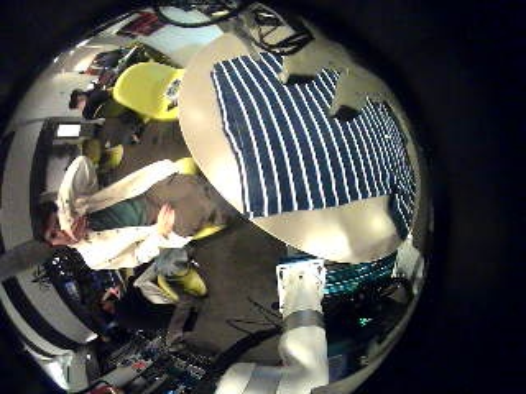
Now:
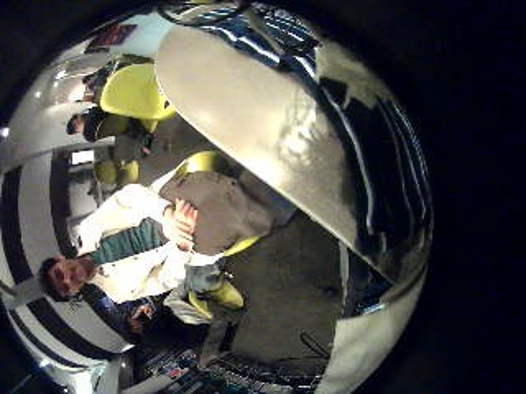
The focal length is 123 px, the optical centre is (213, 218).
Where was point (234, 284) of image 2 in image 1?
[199, 273]
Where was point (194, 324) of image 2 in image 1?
[162, 304]
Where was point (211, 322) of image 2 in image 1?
[176, 304]
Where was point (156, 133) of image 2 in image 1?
[150, 126]
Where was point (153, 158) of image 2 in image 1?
[141, 147]
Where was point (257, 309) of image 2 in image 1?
[217, 297]
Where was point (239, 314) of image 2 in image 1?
[201, 301]
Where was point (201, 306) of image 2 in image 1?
[168, 288]
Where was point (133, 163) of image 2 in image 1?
[119, 147]
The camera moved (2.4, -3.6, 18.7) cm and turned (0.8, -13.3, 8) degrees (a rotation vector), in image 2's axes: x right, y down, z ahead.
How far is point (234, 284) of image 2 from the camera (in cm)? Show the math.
Same point in image 1: (199, 273)
Lens distortion: too large to triangulate
Estimated depth ≈ 124.0 cm
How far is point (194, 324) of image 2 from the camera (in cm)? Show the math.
Same point in image 1: (162, 304)
Lens distortion: too large to triangulate
Estimated depth ≈ 82.0 cm
